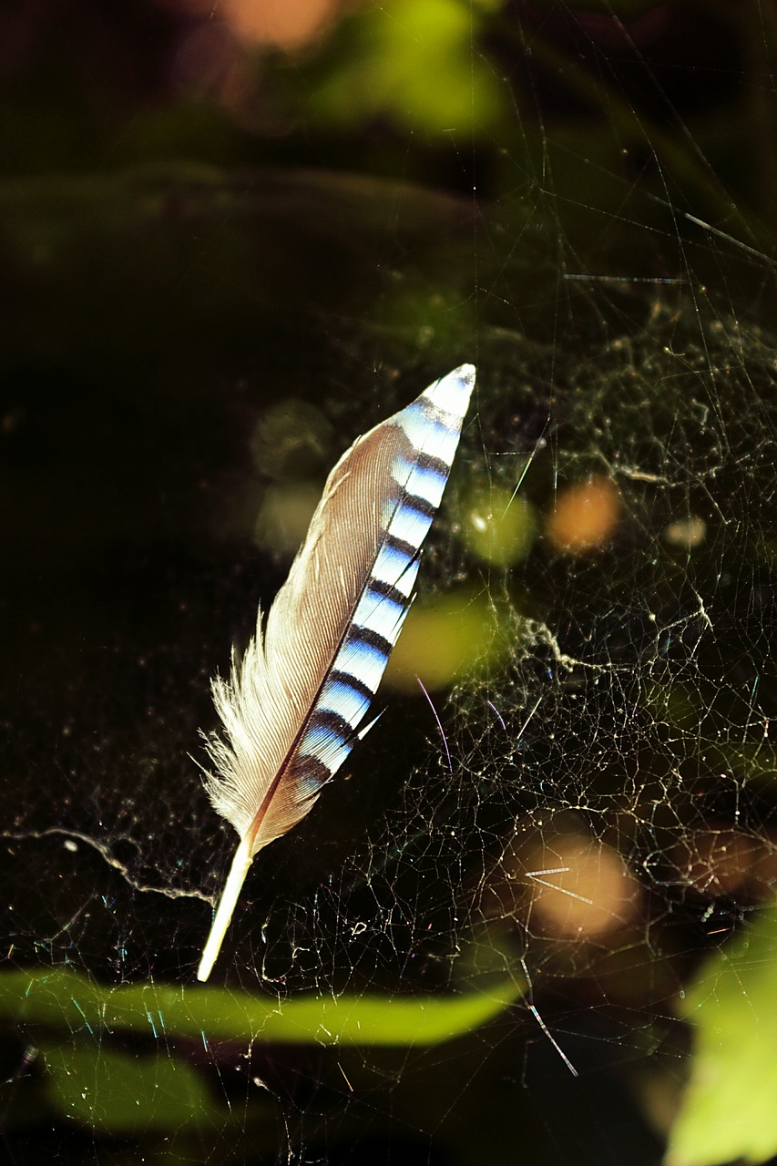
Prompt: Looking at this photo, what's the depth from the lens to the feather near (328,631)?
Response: 9 centimeters

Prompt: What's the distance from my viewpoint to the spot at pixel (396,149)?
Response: 10 centimeters

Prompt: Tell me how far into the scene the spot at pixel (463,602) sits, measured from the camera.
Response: 9 centimeters

